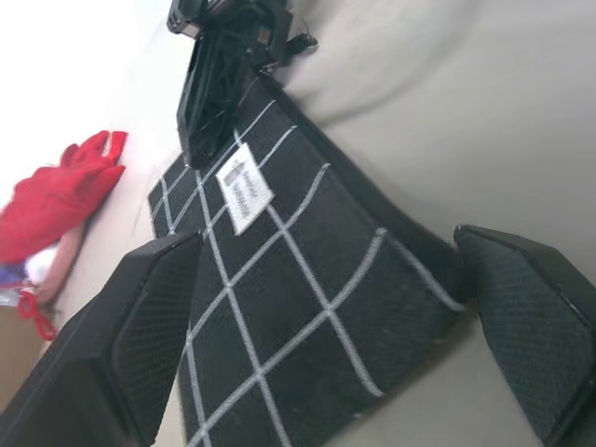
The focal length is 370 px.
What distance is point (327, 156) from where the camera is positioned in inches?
5.96

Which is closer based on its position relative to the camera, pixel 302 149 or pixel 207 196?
pixel 302 149

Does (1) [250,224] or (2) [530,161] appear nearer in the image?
(2) [530,161]

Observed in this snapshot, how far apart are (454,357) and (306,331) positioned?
47 mm

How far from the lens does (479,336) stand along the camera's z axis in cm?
9.2

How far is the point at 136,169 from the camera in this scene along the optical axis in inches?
17.69

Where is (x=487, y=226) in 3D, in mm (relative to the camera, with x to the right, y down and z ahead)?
(53, 2, 103)

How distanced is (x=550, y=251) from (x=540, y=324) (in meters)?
0.015

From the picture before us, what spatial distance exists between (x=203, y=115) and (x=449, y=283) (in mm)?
172

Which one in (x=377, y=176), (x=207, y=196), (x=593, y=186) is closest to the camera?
(x=593, y=186)

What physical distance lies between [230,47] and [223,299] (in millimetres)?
148

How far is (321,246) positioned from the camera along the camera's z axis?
132 mm

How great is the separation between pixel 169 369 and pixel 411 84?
0.457ft

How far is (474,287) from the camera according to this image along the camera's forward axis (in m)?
0.094

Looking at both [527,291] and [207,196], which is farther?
[207,196]

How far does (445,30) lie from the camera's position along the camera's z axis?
153 mm

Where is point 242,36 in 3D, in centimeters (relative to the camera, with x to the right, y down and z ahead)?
(-3.3, -10.9, 21.6)

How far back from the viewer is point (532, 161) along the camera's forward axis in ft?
0.346

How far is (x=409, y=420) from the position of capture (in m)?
0.096

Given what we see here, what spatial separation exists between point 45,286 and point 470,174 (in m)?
0.531

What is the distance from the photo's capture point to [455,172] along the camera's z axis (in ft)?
0.394

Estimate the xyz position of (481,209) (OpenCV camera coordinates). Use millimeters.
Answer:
(54, -4, 107)

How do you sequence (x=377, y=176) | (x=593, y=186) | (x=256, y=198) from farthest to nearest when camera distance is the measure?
(x=256, y=198), (x=377, y=176), (x=593, y=186)
